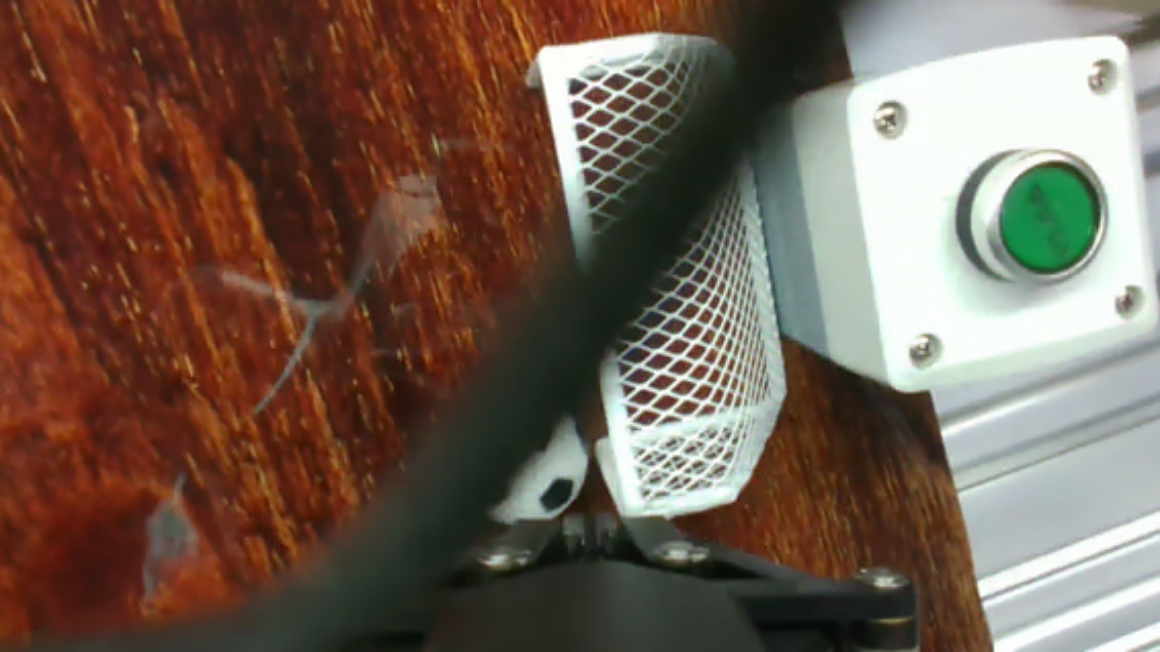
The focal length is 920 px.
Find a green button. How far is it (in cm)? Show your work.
Position in the image: (1048, 204)
Opposite edges: (1051, 165), (1051, 273)
Size in the image = 273 - 165 = 108 px
Real size ≈ 2.3 cm
Depth = focal length × real size / size in the image = 920 × 2.3 / 108 = 19.6 cm
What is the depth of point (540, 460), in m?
0.27
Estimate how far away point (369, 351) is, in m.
0.26
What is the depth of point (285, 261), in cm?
25.7
